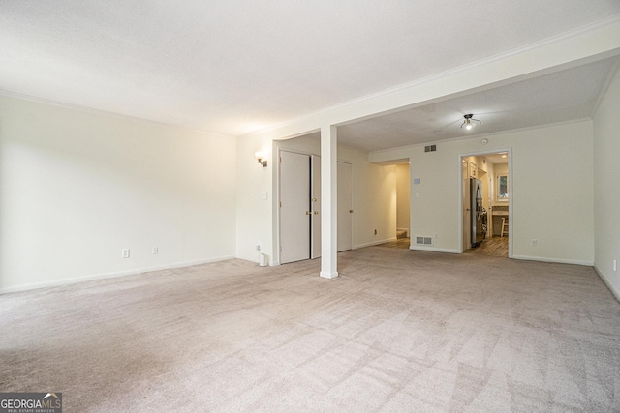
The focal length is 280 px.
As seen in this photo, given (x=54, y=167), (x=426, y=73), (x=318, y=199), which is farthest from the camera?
(x=318, y=199)

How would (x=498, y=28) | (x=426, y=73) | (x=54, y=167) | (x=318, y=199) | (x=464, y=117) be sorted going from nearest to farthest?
(x=498, y=28), (x=426, y=73), (x=54, y=167), (x=464, y=117), (x=318, y=199)

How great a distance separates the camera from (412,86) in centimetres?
335

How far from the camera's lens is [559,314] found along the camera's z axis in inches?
108

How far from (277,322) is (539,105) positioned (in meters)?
4.93

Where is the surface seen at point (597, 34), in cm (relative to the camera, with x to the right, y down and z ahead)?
(236, -142, 228)

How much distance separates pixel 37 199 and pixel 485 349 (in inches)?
212

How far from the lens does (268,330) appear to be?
246cm

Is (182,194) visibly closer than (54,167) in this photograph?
No

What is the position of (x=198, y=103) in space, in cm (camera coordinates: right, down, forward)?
(-158, -147, 391)

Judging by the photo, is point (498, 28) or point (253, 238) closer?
point (498, 28)

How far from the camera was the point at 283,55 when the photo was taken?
270 centimetres

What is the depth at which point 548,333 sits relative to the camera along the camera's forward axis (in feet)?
7.73

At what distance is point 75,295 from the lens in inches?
137

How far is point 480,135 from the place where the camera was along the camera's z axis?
6.02 meters

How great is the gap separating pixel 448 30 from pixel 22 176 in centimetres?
521

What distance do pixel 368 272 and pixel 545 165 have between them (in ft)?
13.5

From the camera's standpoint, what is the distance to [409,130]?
552 centimetres

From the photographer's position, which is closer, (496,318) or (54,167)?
(496,318)

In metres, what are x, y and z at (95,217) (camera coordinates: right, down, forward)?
(-3.23, 0.16, 4.17)

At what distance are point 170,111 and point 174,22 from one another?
2342 millimetres

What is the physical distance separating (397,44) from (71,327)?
157 inches

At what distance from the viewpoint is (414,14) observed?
2137mm
